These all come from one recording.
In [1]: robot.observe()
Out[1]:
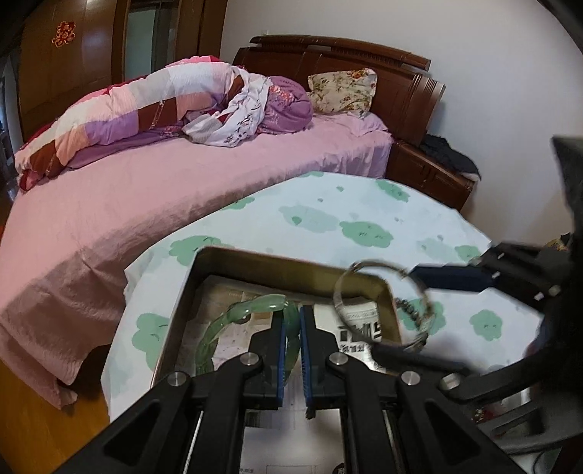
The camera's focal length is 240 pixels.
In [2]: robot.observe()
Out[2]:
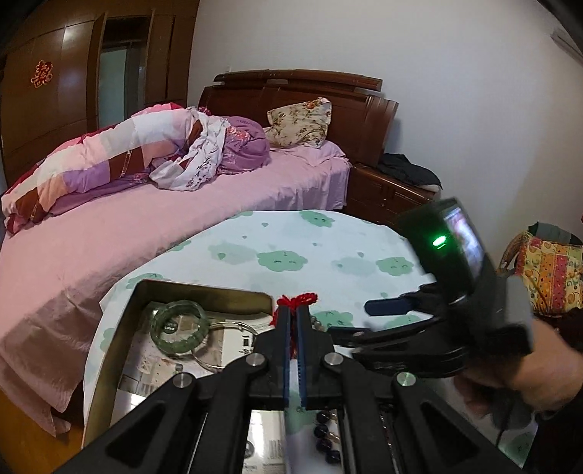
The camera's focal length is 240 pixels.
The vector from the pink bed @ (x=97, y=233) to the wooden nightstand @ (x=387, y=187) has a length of 54.3 in.
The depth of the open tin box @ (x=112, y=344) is 5.4 in.
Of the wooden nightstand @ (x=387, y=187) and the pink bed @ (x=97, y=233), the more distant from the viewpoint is the wooden nightstand.
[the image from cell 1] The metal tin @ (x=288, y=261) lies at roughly 6.5 in from the camera.
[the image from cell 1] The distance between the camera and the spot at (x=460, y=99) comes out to 40.0 in.
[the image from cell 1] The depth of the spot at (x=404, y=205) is 13.0 in.
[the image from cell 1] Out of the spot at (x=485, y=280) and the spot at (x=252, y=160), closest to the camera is the spot at (x=485, y=280).
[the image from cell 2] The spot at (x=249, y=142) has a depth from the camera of 40.7 in.
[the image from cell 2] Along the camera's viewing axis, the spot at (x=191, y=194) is 31.9 in out.
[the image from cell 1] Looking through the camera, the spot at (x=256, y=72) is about 70.3 in away.
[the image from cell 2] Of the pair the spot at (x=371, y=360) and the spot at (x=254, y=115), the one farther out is the spot at (x=254, y=115).
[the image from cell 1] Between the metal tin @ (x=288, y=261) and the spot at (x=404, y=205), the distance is 9.8 in.
